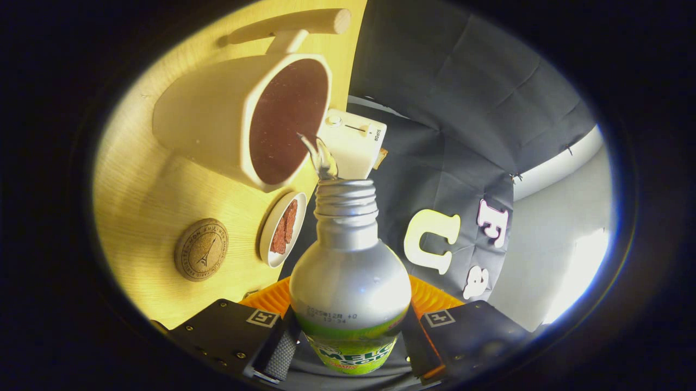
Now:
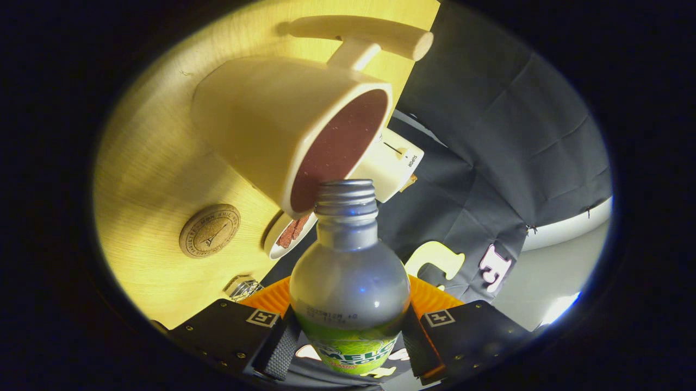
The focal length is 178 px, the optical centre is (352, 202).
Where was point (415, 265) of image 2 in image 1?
[414, 237]
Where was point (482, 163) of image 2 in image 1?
[448, 126]
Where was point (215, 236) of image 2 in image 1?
[208, 254]
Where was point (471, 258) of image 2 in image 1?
[466, 218]
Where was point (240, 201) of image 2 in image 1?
[220, 212]
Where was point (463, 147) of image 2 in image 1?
[424, 114]
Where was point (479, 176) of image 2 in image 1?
[448, 138]
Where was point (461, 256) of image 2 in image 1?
[456, 218]
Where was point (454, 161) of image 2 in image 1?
[419, 129]
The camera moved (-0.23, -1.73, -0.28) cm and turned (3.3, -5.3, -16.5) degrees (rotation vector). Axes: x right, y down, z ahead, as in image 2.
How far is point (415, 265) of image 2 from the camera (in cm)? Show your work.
In image 1: (414, 237)
Lens distortion: too large to triangulate
Depth by eye ≈ 68.8 cm
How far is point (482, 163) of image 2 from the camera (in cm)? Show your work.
In image 1: (448, 126)
Lens distortion: too large to triangulate
Depth by eye ≈ 80.0 cm
